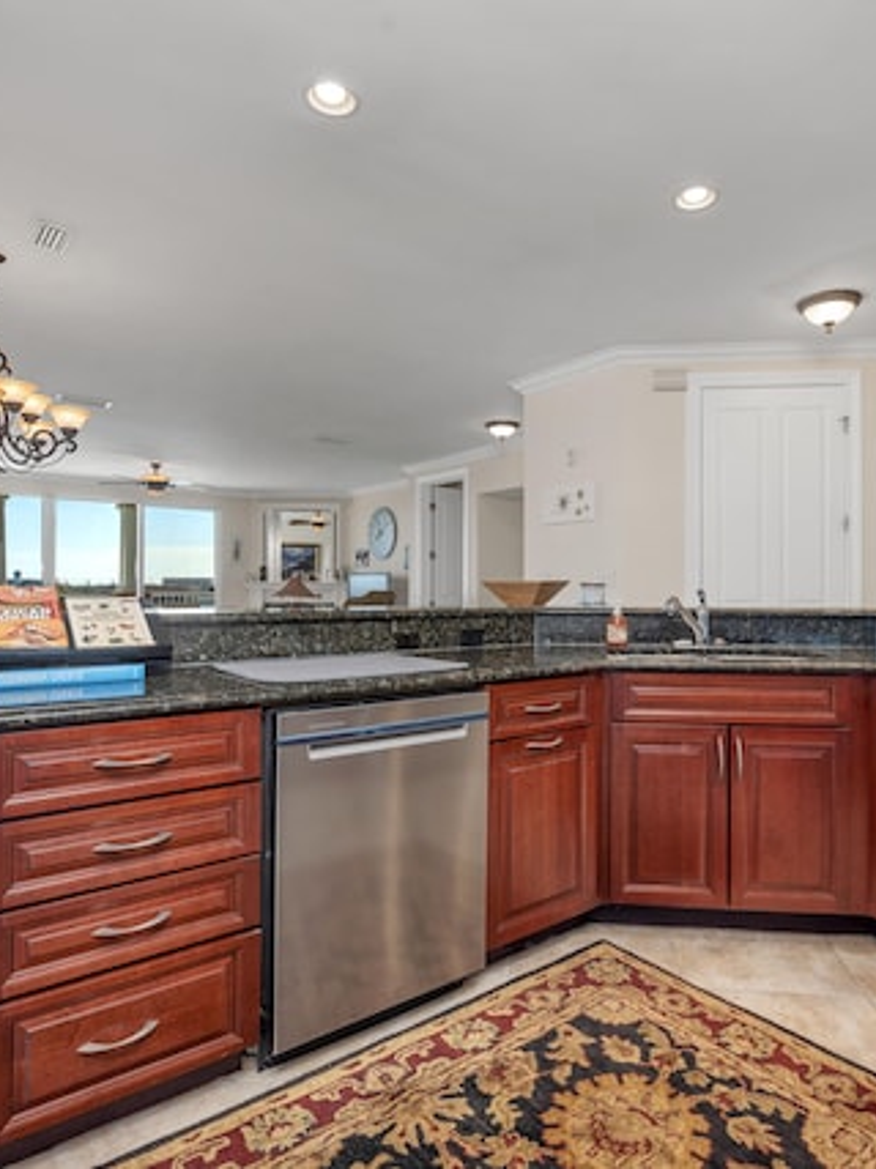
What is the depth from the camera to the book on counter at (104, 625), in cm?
186.3
